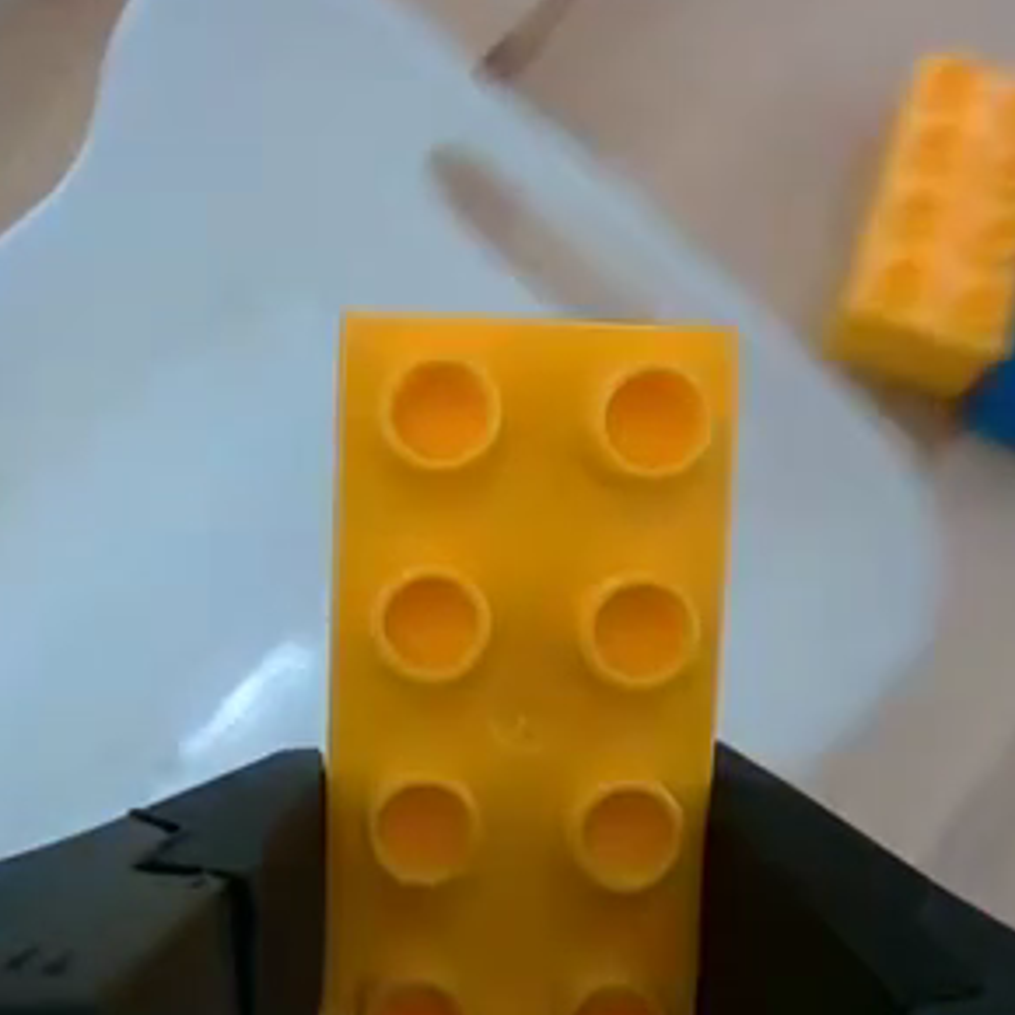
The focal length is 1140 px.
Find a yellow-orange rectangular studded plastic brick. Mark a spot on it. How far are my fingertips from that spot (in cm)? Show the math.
Where the fingertips would meet: pixel (491, 808), depth ≈ 11.0 cm
Yellow-orange rectangular studded plastic brick: pixel (533, 435), depth ≈ 9.2 cm
Ahead = object depth - fingertip depth = 9.2 - 11.0 = -1.8 cm
Right of the fingertips ≈ 0.2 cm
Down from the fingertips ≈ -3.3 cm
Distance = √(ahead² + right² + down²) = √((-1.8)² + 0.2² + (-3.3)²) = 3.8 cm
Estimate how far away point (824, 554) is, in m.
0.231
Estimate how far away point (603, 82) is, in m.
0.257
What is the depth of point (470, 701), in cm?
9.4
